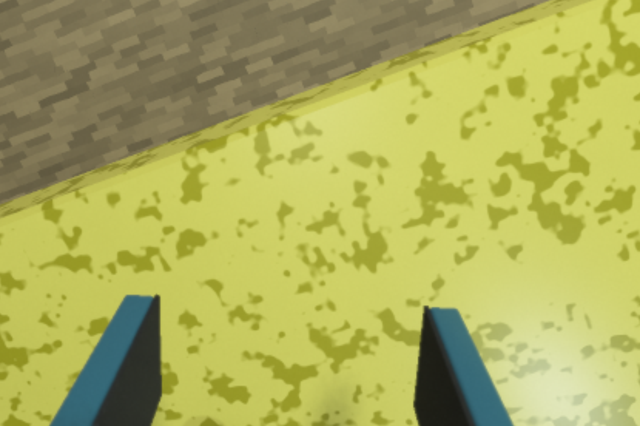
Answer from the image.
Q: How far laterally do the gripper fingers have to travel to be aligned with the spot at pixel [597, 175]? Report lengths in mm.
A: Approximately 89mm to the right.
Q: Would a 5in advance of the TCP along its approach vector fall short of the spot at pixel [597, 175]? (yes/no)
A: No
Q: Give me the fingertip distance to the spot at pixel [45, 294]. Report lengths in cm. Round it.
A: approx 11cm
